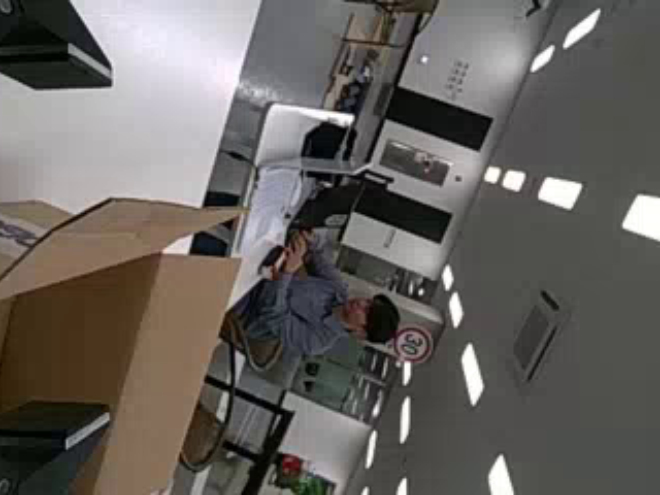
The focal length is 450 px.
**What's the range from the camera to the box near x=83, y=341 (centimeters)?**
30.5

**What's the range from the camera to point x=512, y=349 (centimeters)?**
451.9

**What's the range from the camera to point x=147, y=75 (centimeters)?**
38.9

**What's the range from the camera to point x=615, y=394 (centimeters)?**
276.1

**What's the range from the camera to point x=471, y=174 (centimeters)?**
811.3

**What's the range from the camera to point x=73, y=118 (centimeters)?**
32.4

